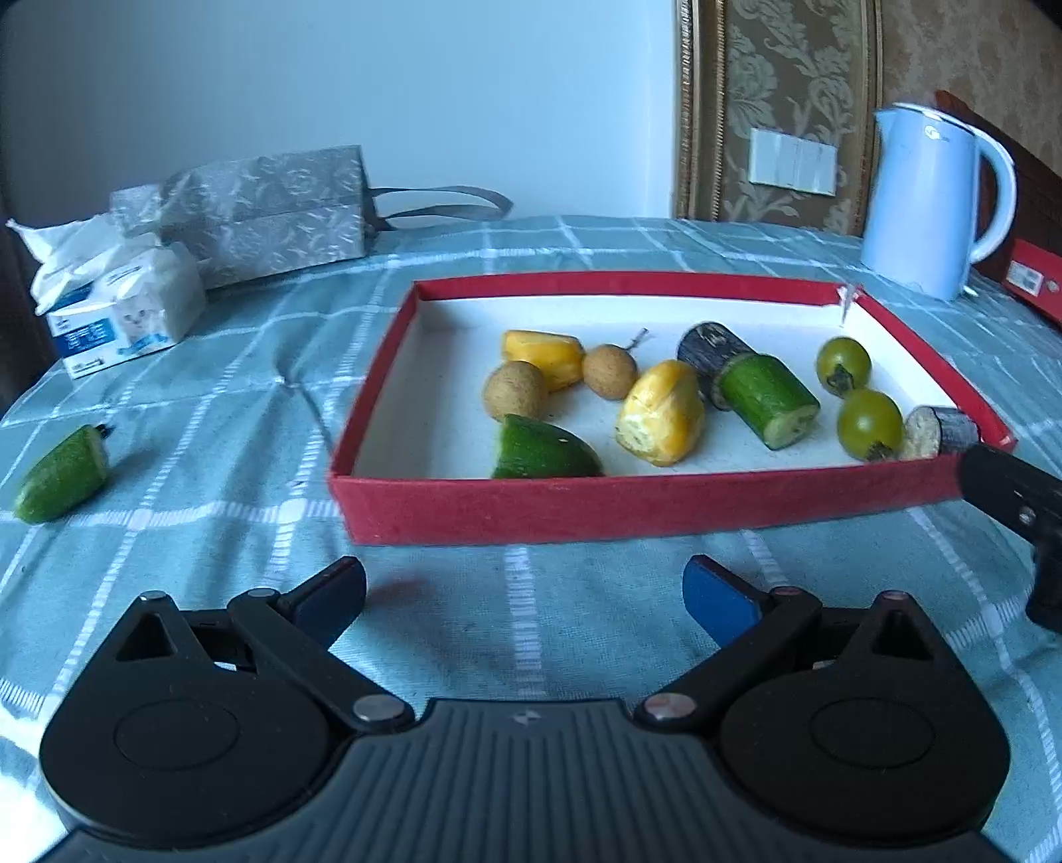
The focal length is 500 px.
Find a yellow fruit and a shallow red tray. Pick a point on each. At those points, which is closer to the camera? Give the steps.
Yellow fruit: pixel (662, 415), depth: about 18.9 cm
Shallow red tray: pixel (392, 498), depth: about 15.2 cm
Depths: 15.2 < 18.9
Closer to the camera: shallow red tray
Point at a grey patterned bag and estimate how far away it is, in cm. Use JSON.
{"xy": [293, 211], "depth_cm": 40.8}
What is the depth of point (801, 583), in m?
0.152
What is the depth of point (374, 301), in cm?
36.2
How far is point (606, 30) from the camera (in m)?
0.518
